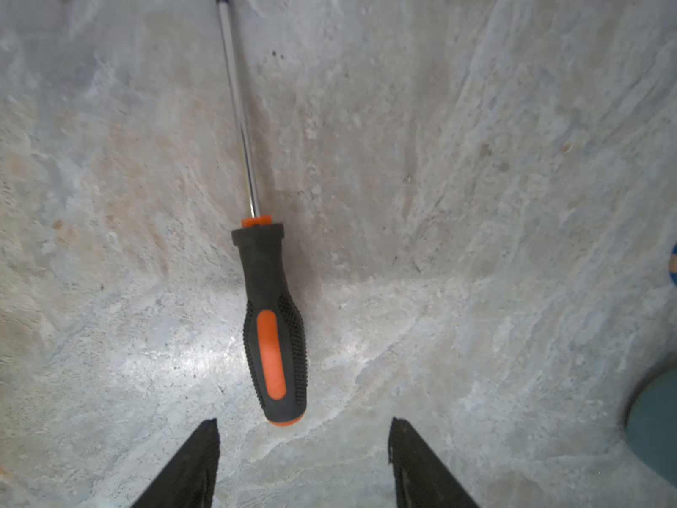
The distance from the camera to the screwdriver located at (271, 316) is twelve centimetres.
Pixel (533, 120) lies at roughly fifteen centimetres from the camera.
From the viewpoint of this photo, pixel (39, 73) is eleven centimetres away.
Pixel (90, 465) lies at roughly fifteen centimetres from the camera.
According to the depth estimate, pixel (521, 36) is fourteen centimetres from the camera.
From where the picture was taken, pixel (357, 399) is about seventeen centimetres away.
